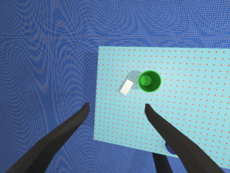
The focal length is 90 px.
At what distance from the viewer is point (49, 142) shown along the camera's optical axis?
76 millimetres

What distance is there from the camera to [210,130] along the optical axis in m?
0.407

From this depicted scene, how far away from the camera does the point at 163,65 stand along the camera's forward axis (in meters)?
0.419

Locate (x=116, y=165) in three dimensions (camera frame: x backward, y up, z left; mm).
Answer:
(-1215, -1021, -26)

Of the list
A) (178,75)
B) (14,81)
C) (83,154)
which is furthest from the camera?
(14,81)

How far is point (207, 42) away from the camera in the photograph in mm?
900

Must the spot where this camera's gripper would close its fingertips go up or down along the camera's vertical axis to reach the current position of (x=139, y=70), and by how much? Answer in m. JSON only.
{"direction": "up", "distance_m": 0.107}

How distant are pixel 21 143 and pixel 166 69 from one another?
2276 millimetres

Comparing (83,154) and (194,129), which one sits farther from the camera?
(83,154)

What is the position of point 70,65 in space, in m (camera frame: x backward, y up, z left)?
(-1.209, 0.266, 0.572)

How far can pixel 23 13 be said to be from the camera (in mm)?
1272

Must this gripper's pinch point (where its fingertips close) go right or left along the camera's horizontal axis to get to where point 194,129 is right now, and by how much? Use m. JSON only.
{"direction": "right", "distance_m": 0.349}

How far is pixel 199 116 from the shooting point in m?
0.410

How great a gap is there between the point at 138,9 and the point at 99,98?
3.480 feet

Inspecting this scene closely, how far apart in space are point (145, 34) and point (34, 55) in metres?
1.463

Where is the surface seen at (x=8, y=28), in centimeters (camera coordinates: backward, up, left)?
(-134.6, 83.2, 152.7)

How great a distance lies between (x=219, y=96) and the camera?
0.389 metres

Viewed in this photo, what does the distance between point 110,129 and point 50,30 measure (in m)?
1.444

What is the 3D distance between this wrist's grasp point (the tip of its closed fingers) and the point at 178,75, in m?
0.395

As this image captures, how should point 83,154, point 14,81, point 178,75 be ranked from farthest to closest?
point 14,81 → point 83,154 → point 178,75

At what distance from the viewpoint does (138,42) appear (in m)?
1.023

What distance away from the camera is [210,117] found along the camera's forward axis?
40.3 cm

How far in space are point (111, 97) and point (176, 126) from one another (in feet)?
1.077

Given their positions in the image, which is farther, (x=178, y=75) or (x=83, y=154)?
(x=83, y=154)

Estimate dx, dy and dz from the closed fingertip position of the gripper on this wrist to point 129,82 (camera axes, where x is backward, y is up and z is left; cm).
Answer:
(-28.4, 4.9, -6.4)

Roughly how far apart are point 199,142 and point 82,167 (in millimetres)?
1518
